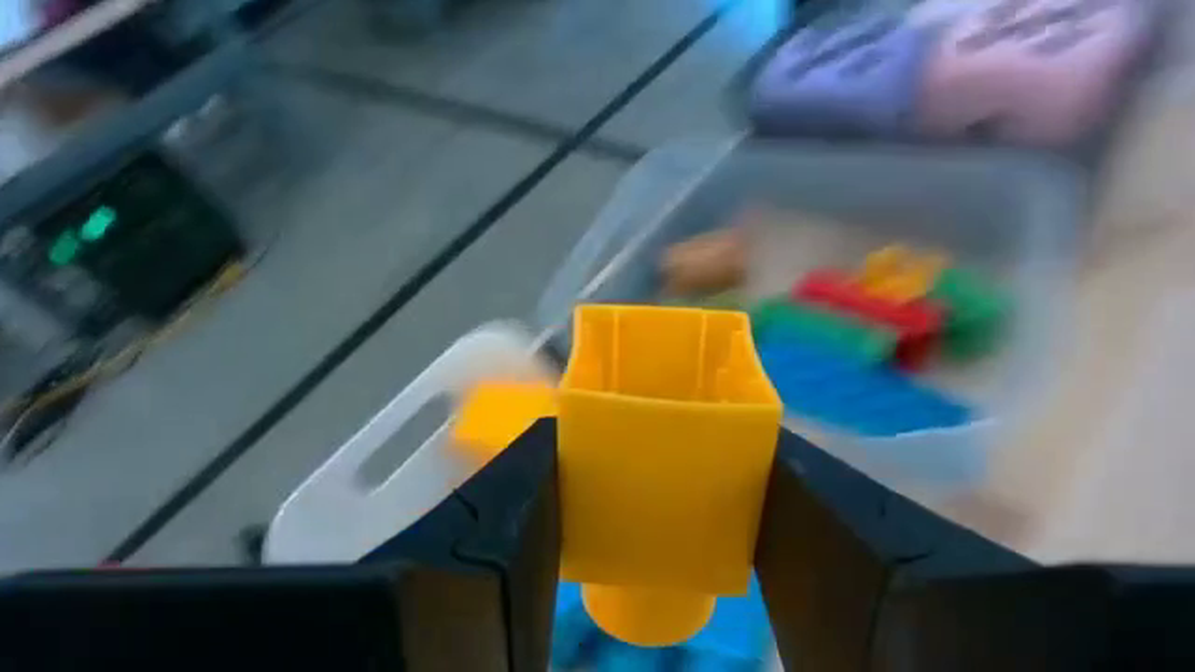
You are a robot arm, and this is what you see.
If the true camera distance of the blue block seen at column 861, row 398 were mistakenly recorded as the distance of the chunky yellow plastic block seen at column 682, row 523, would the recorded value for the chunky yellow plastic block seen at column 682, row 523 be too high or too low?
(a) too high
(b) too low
a

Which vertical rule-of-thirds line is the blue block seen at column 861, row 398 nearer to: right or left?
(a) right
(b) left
a

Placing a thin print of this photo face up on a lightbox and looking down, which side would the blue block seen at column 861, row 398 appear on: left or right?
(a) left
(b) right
b

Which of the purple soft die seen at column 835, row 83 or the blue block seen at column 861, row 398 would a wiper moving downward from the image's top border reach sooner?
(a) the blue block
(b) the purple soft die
b

